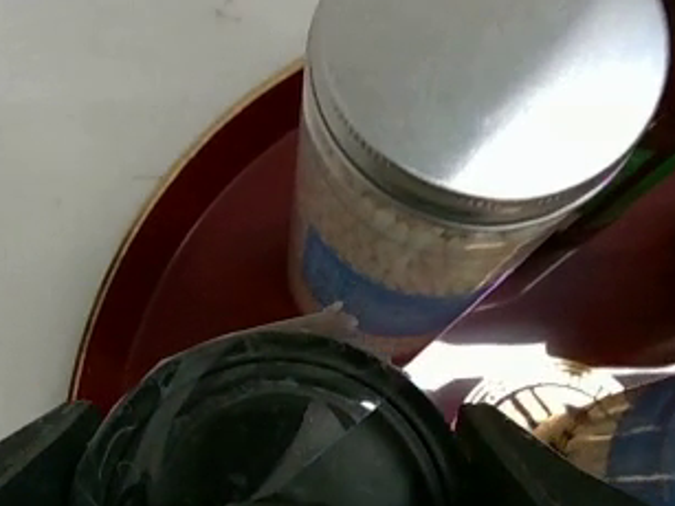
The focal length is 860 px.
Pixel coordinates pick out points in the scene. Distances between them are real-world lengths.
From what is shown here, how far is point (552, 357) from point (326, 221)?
13.3 centimetres

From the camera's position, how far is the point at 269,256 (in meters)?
0.28

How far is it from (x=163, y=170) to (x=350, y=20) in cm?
16.2

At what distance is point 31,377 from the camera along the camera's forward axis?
269mm

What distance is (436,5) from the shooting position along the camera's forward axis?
0.469 ft

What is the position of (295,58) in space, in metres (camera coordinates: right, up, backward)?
(-0.015, 0.068, -0.306)

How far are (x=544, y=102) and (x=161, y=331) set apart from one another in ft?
0.55

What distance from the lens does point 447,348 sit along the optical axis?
28.1 centimetres

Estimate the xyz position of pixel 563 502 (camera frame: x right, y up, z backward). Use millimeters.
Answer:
(26, -28, -96)

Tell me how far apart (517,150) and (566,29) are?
0.02 m

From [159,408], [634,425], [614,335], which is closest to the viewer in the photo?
[159,408]

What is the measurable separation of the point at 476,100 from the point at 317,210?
0.05 meters

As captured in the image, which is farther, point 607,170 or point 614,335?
point 614,335

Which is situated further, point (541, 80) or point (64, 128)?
point (64, 128)

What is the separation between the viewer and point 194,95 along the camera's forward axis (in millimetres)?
299

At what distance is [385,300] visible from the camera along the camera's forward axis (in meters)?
0.19

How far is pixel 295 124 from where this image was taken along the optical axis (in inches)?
11.49

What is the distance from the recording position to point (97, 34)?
0.992ft

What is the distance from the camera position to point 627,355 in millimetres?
284

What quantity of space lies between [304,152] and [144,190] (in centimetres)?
13.0

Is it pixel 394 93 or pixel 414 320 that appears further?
pixel 414 320

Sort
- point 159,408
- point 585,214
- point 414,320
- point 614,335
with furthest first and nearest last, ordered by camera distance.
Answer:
point 614,335
point 585,214
point 414,320
point 159,408

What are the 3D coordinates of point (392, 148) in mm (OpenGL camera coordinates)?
(8, 16, -136)
